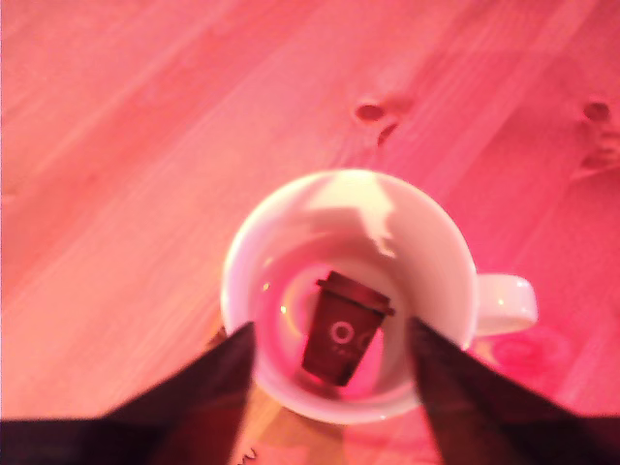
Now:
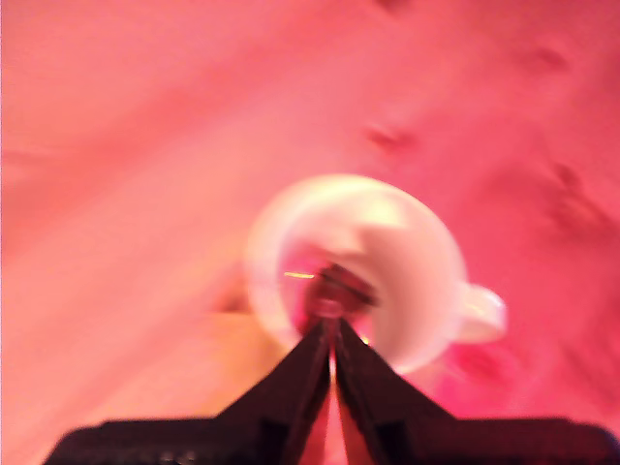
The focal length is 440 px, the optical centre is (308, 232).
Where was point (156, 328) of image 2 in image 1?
[147, 364]
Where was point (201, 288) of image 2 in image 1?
[190, 312]
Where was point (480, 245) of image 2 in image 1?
[503, 212]
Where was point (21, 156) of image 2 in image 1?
out of view
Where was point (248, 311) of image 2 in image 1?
hidden
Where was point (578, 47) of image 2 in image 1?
out of view
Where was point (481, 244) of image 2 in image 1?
[504, 210]
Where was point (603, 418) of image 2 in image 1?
out of view
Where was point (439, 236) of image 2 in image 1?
[436, 221]
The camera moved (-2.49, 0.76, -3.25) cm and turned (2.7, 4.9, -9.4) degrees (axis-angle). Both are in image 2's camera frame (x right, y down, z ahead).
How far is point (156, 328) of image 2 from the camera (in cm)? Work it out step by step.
Same point in image 1: (147, 364)
Lens distortion: small
Without the rotation = (147, 364) rotated by (-2.7, -4.9, 9.4) degrees = (78, 359)
Shift in x = 78 - 156 = -78 px
Pixels from centre = 78 - 308 = -230 px
Depth = (focal length · move right - pixels from centre · move ahead) / shift = (440 · (-2.49) - (-230) · (-3.25)) / (-78) = (-1095.6 - 747.5) / (-78) = -1843.1 / (-78) = 23.6 cm
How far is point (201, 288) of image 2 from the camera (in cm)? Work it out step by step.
Same point in image 1: (190, 312)
Lens distortion: small
Without the rotation = (190, 312) rotated by (-2.7, -4.9, 9.4) degrees = (134, 312)
Shift in x = 134 - 201 = -67 px
Pixels from centre = 134 - 308 = -174 px
Depth = (focal length · move right - pixels from centre · move ahead) / shift = (440 · (-2.49) - (-174) · (-3.25)) / (-67) = (-1095.6 - 565.5) / (-67) = -1661.1 / (-67) = 24.8 cm
